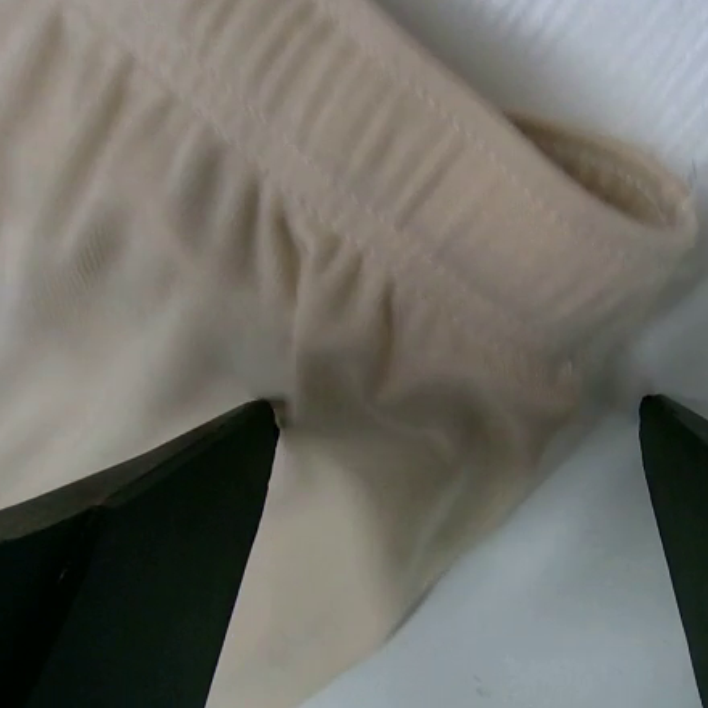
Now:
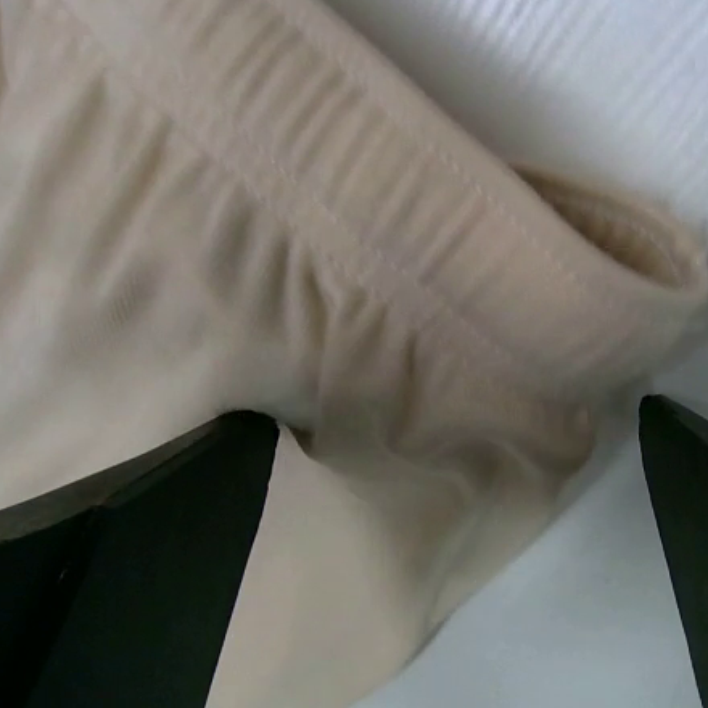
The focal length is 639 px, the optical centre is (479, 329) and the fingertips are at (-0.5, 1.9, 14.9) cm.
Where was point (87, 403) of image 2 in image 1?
[57, 364]
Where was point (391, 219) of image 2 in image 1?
[365, 158]
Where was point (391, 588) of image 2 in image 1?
[372, 559]
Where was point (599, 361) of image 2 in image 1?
[583, 305]
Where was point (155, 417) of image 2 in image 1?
[127, 378]
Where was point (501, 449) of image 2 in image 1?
[483, 406]
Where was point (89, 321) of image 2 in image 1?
[54, 275]
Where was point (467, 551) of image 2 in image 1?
[450, 518]
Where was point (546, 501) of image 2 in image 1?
[530, 461]
